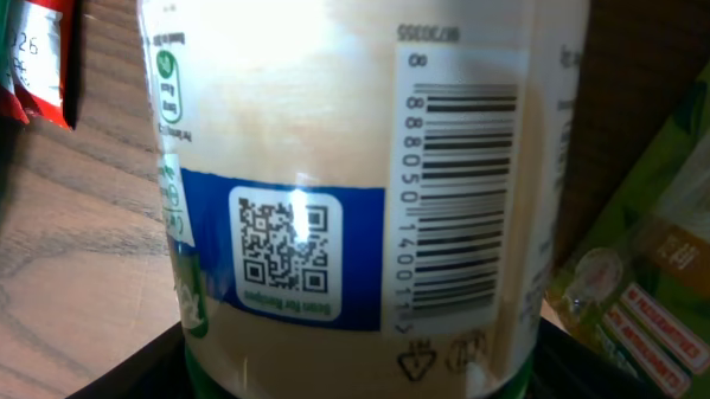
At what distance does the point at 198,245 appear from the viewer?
54 millimetres

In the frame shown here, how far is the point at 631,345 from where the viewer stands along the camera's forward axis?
73 millimetres

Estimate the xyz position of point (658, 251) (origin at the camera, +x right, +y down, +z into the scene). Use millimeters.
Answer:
(60, 10, 77)

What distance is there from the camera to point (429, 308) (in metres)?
0.050

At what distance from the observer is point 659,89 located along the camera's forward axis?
0.300 ft

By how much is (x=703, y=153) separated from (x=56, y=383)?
8.14 inches

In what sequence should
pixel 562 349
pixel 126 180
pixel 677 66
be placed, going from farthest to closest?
1. pixel 126 180
2. pixel 677 66
3. pixel 562 349

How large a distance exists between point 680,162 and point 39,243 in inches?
6.99

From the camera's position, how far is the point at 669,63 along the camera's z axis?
0.294 ft

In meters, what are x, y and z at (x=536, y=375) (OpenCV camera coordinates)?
(0.036, 0.035, 0.076)

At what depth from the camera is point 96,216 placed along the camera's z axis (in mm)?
117

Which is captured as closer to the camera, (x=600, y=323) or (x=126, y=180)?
(x=600, y=323)

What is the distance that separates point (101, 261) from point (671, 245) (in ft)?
0.495

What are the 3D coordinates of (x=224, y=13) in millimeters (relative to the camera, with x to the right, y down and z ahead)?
(-15, -21, 42)

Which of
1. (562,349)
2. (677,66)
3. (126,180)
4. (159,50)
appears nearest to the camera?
(159,50)

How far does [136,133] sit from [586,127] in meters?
0.120

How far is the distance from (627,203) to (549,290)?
0.100 feet

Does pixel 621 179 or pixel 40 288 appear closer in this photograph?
pixel 621 179

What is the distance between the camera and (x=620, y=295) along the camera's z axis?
0.081 metres

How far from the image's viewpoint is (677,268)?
71 mm

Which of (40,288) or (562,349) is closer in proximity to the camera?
(562,349)

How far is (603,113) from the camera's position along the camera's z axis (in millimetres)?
94

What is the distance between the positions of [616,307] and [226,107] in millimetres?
85
